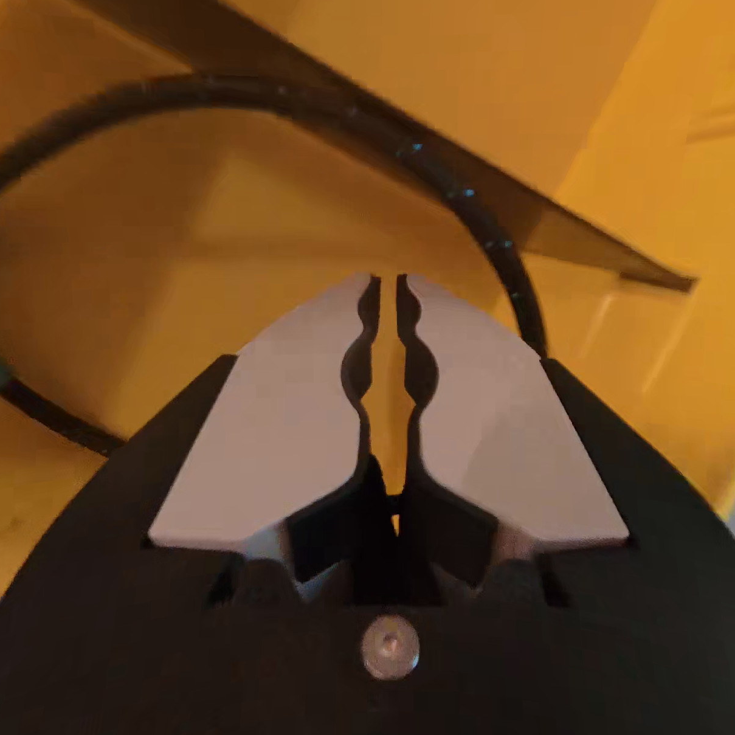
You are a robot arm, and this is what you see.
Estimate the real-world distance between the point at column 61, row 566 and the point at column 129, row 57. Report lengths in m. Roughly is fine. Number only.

0.15

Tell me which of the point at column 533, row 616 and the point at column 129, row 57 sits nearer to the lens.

point at column 533, row 616

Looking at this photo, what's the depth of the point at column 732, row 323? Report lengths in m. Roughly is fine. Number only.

0.10

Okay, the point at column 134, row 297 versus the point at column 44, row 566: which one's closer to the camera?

point at column 44, row 566

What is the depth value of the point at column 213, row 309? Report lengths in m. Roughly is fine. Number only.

0.17

